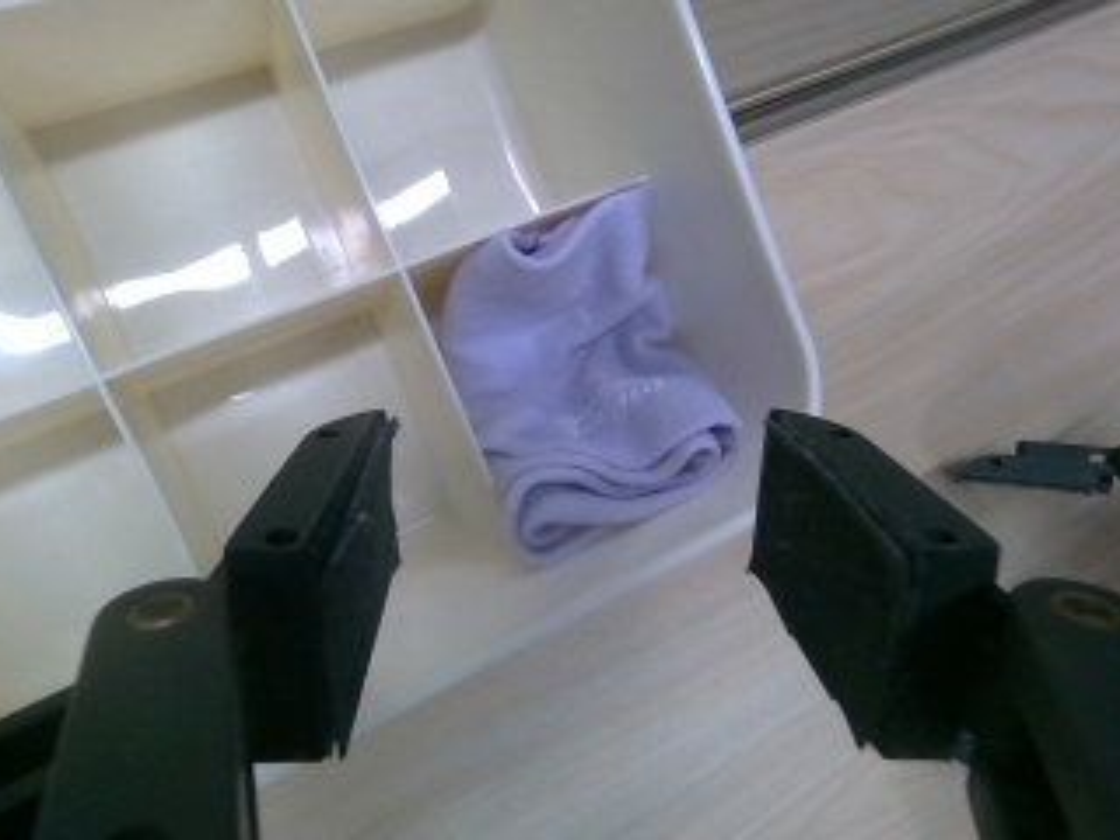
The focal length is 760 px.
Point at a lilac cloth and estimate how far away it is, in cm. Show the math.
Position in the image: (603, 421)
Edges: (527, 231), (643, 520)
Apparent span = √((643 − 527)² + (520 − 231)²) = 311 px
Physical span ≈ 6.3 cm
Distance = focal length × physical span ÷ apparent span = 760 × 6.3 ÷ 311 = 15.4 cm
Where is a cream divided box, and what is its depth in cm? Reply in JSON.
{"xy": [131, 208], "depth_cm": 17.5}
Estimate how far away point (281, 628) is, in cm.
7.1
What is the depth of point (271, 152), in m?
0.184
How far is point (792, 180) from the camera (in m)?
0.232
